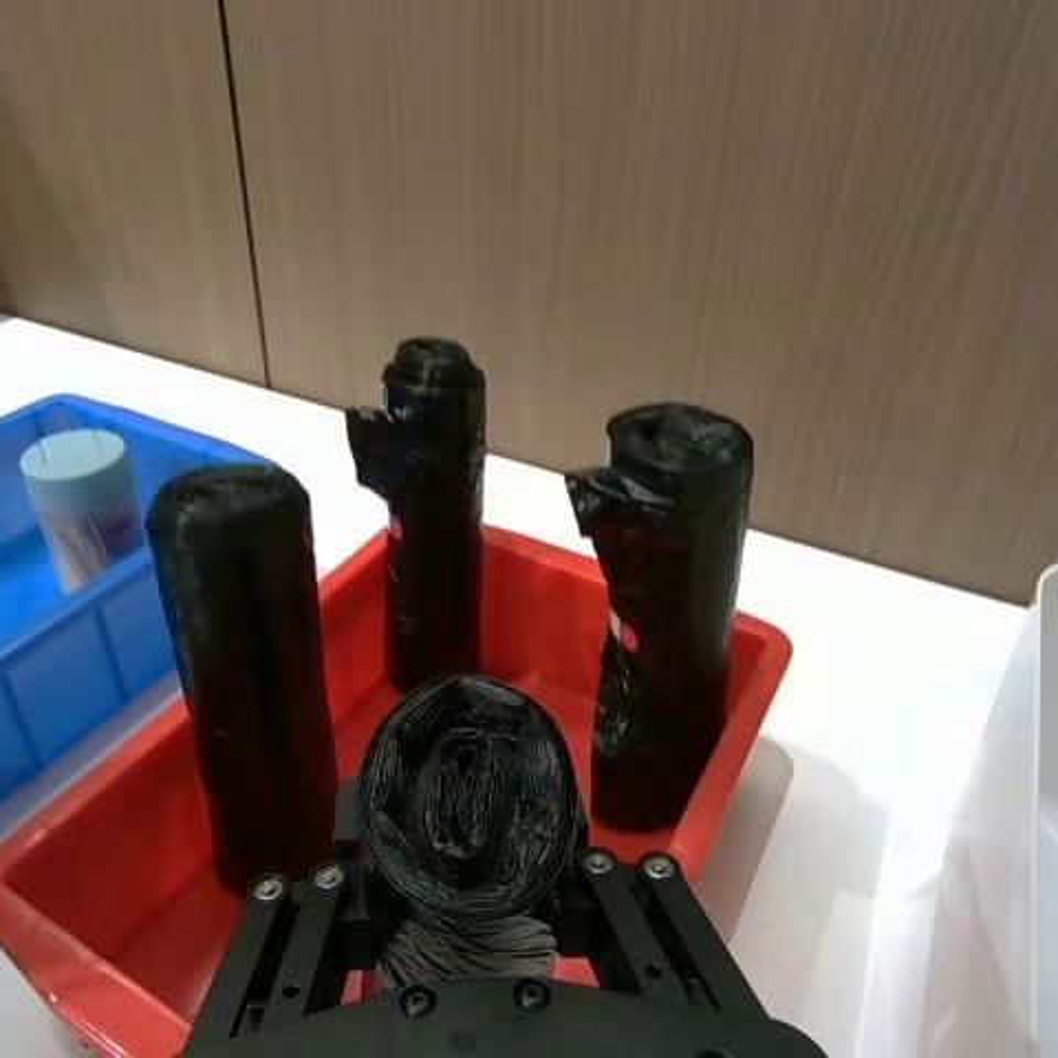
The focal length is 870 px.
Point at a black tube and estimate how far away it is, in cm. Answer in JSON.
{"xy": [228, 527], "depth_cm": 22.9}
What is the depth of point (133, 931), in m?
0.30
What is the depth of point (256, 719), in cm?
26.2
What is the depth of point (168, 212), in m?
0.65
